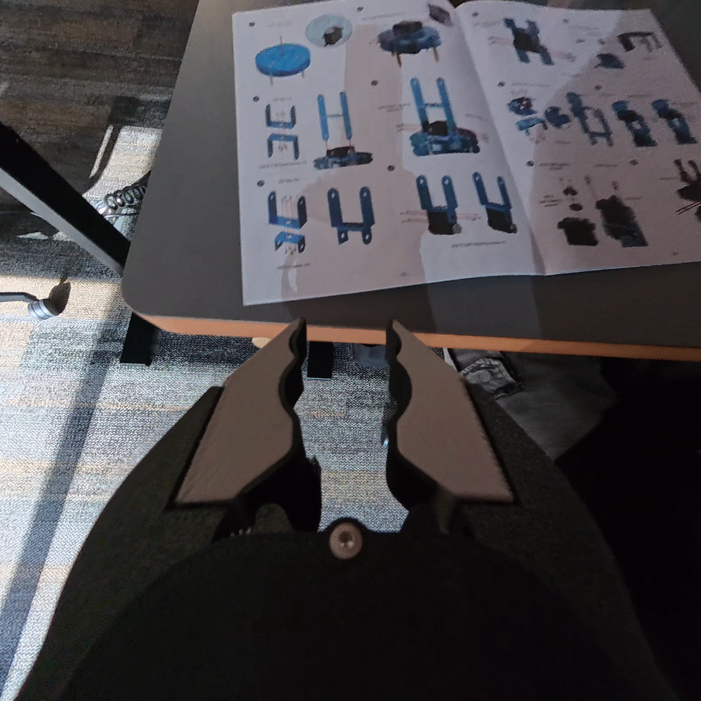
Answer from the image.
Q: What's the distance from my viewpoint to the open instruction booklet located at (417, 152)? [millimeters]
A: Looks like 221 mm.
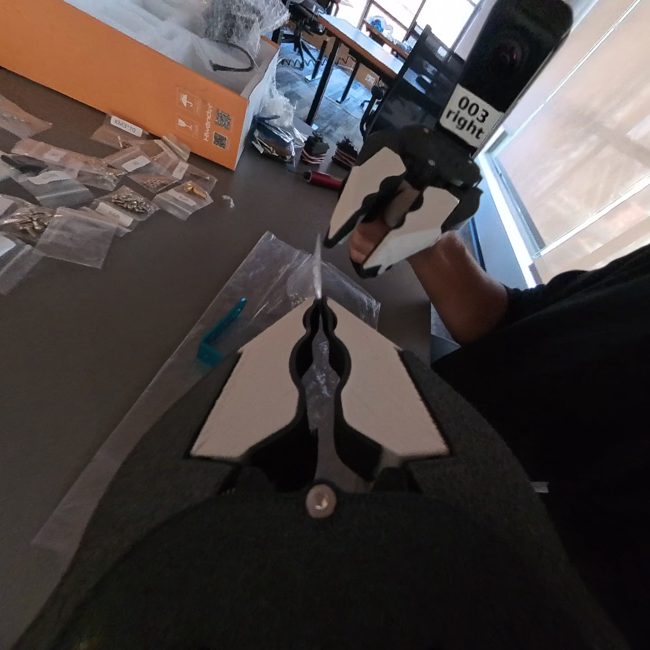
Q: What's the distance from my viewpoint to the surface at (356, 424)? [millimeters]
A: Looks like 71 mm.
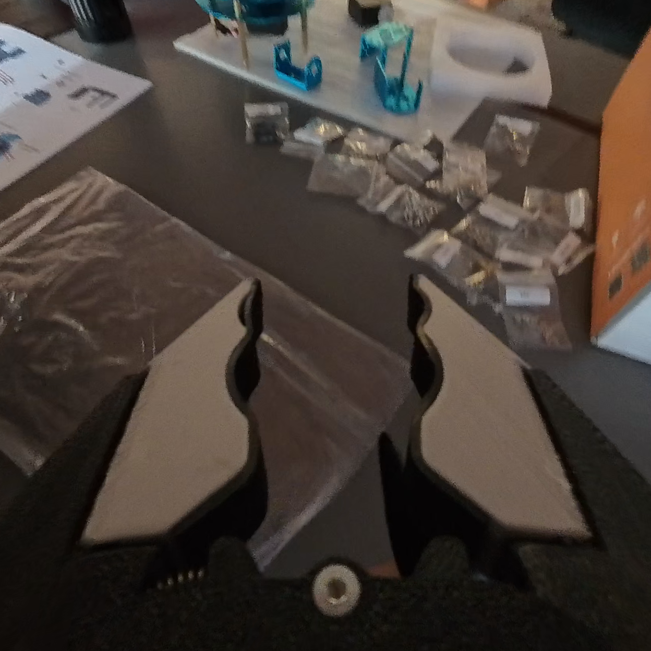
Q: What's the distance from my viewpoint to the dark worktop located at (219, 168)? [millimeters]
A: Looks like 355 mm.
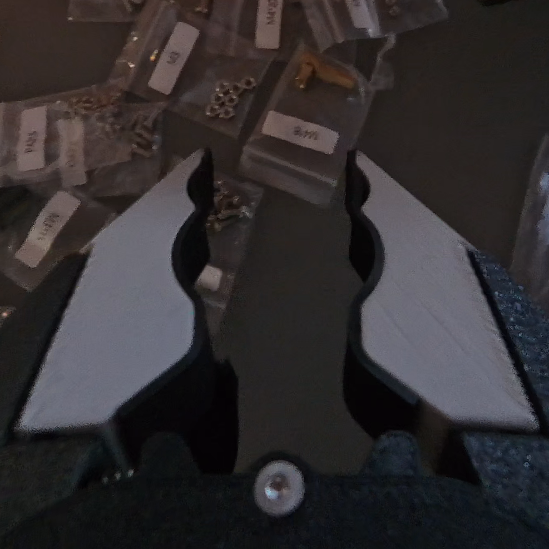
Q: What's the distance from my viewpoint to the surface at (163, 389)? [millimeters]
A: Looks like 71 mm.
